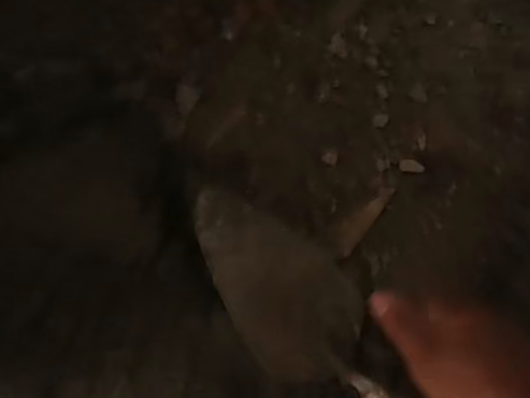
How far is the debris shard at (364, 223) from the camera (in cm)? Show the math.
Edge pixels: (392, 188), (338, 257)
Real size ≈ 7.2 cm
Size in pixels = √((392 − 338)² + (257 − 188)²) = 88 px
Focal length ≈ 610 px
Distance from the camera = focal length × real size / size in pixels = 610 × 7.2 / 88 = 49.9 cm
